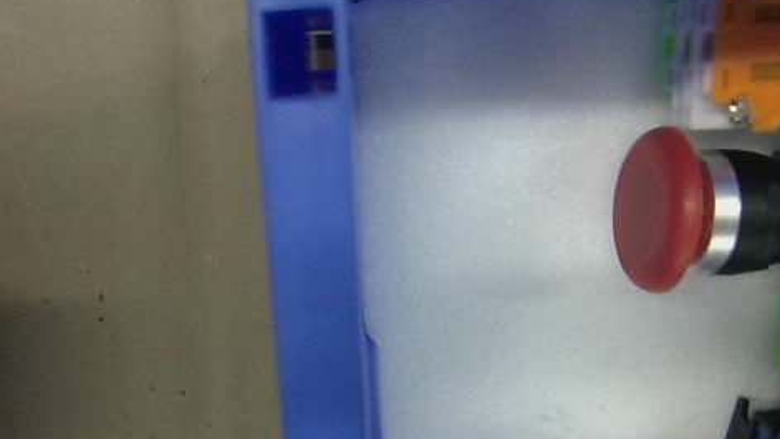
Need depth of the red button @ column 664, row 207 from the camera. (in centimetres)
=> 20.4 centimetres
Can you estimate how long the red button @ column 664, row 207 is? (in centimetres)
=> 4.6 centimetres
